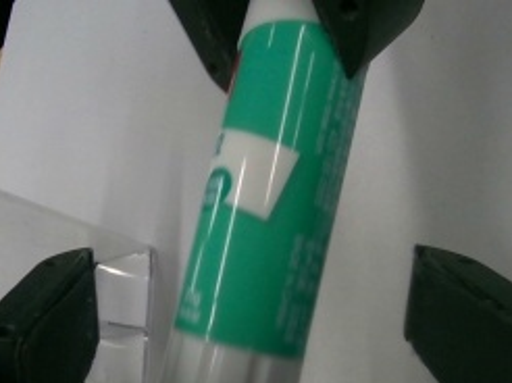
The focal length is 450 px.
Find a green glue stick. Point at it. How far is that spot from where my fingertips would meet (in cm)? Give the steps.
Where the fingertips would meet: at (245, 280), depth: about 11.4 cm
Green glue stick: at (246, 300), depth: about 7.4 cm
Forward = object depth - fingertip depth = 7.4 - 11.4 = -4.0 cm
Right of the fingertips: about -0.3 cm
Down from the fingertips: about 0.1 cm
Straight-line distance = sqrt(forward^2 + right^2 + down^2) = sqrt((-4.0)^2 + (-0.3)^2 + 0.1^2) = 4.0 cm
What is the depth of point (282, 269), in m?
0.075
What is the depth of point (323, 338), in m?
0.153
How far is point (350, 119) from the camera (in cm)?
8.2
